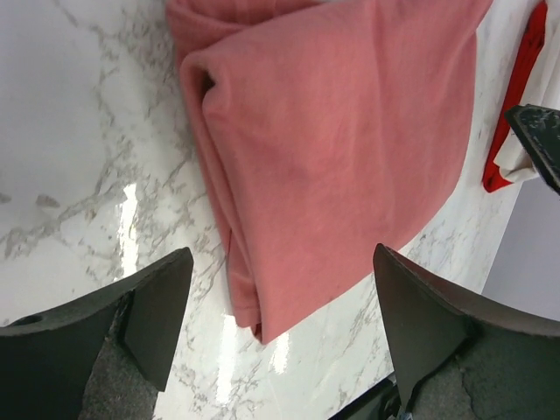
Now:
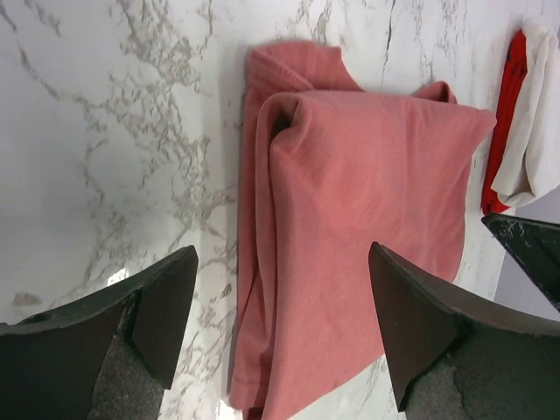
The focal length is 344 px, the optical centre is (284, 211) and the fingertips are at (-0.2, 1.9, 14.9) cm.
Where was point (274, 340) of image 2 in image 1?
[254, 278]
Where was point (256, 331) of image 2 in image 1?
[240, 268]
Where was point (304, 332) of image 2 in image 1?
[283, 265]
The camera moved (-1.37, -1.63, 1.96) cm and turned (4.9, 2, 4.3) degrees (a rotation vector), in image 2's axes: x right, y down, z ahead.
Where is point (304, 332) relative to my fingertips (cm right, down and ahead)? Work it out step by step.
In image 1: (283, 265)
Lens distortion: small
Corrected for the turn = (283, 265) rotated by (-4.9, -2, -4.3) degrees = (276, 296)
Shift in y = 296 - 332 = -36 px
Pixels from centre = 296 - 211 = 85 px
Depth = (focal length × move down - pixels from centre × move ahead) / shift = (344 × (-1.63) - 85 × 1.96) / (-36) = (-560.72 - 166.6) / (-36) = -727.32 / (-36) = 20.2 cm
Right of the camera = (x - centre x) × depth / focal length = (304 - 284) × 20.2 / 344 = 1.2 cm
Down from the camera = (y - centre y) × depth / focal length = (332 - 211) × 20.2 / 344 = 7.1 cm
Offset = (right, down, depth) - fingertips = (1.2, 7.1, 20.2) - (-0.2, 1.9, 14.9) = (1.4, 5.2, 5.3) cm
Would the fingertips close on that exact spot? no
